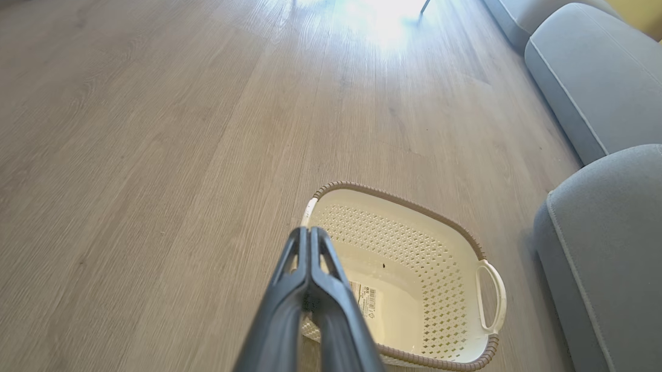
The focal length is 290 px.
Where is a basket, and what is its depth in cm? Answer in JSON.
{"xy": [412, 259], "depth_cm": 54.7}
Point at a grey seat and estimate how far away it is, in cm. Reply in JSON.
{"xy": [622, 217], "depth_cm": 50.0}
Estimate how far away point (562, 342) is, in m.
0.599
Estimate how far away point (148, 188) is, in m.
0.544
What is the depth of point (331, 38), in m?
1.053
